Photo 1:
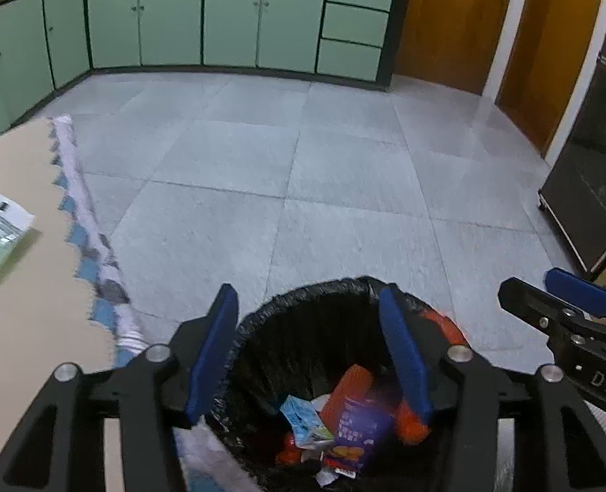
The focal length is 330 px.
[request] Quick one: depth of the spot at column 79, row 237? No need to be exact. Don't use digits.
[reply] Nineteen centimetres.
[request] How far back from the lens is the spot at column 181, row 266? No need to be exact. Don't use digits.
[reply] Eighty-two centimetres.
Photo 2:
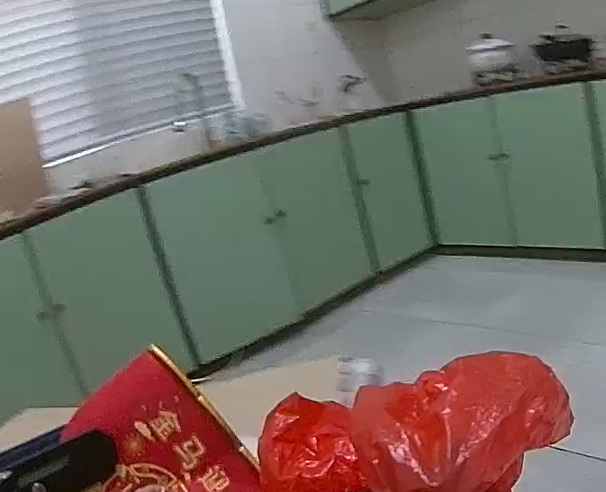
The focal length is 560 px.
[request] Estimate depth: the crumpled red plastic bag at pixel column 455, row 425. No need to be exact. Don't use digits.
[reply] Ten centimetres.
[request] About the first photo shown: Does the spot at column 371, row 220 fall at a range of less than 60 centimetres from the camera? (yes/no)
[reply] No.
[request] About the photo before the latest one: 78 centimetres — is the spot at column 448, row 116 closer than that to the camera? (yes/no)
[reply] No.
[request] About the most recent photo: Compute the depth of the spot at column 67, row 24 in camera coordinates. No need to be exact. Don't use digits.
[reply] Two hundred twenty-two centimetres.
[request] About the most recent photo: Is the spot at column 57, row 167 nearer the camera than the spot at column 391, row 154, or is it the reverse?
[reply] The spot at column 57, row 167.
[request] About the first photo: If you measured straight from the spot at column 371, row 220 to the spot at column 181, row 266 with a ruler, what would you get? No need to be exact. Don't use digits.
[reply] Fifty-nine centimetres.
